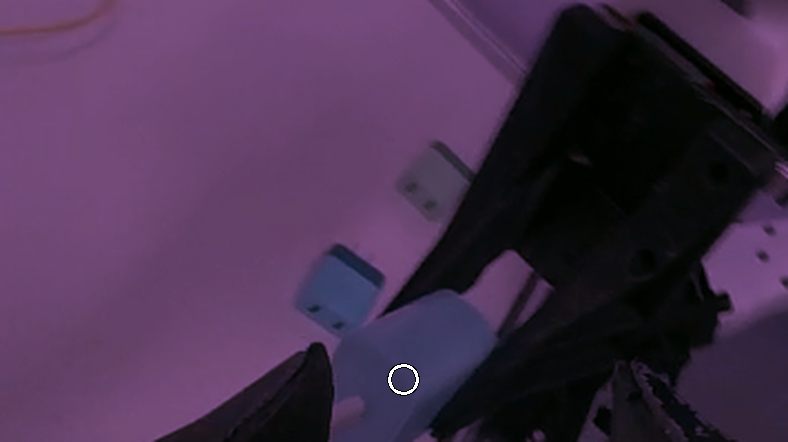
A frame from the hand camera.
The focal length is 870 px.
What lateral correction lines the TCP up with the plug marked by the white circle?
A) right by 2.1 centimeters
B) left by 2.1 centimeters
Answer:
B) left by 2.1 centimeters
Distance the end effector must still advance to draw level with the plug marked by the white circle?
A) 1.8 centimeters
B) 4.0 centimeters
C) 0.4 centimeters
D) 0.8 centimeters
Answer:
B) 4.0 centimeters
